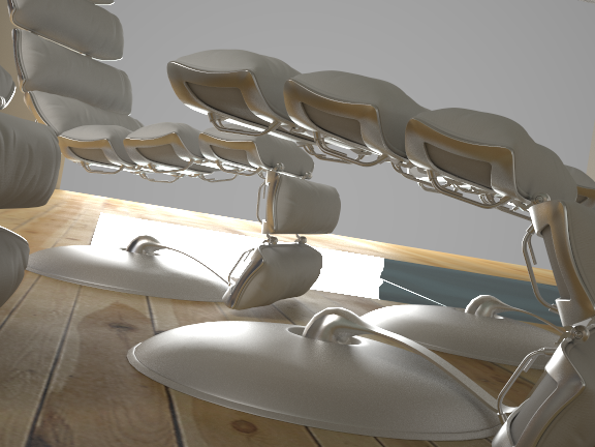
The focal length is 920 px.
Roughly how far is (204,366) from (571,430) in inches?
17.8

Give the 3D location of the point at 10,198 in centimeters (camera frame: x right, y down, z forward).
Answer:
(-35, -3, 113)

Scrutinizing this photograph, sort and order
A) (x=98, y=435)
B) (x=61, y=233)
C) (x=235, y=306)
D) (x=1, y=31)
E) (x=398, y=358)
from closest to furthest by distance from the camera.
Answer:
(x=98, y=435) → (x=398, y=358) → (x=235, y=306) → (x=61, y=233) → (x=1, y=31)

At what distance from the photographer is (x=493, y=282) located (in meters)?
4.63

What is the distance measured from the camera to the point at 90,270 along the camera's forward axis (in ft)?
6.47

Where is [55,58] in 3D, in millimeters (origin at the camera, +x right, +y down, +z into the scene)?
(-546, -371, 2044)

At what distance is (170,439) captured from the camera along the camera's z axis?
921 mm

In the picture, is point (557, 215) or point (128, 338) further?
point (128, 338)

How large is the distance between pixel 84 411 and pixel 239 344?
298mm

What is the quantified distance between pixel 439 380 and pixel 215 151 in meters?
0.84

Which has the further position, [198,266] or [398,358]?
[198,266]

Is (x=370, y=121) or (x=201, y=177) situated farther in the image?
(x=201, y=177)

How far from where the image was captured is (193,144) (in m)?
1.97

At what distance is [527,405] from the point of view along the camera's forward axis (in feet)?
3.28

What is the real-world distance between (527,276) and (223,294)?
4.32 m

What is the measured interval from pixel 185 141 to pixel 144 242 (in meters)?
0.35

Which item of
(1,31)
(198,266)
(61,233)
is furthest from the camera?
(1,31)

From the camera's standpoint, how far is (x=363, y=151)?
58.1 inches

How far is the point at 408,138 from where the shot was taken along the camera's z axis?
102 centimetres

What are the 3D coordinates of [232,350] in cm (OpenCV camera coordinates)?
(-8, 16, 120)

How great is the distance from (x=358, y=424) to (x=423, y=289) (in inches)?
93.7

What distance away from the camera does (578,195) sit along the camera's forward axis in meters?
1.85

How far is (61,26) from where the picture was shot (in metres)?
2.16
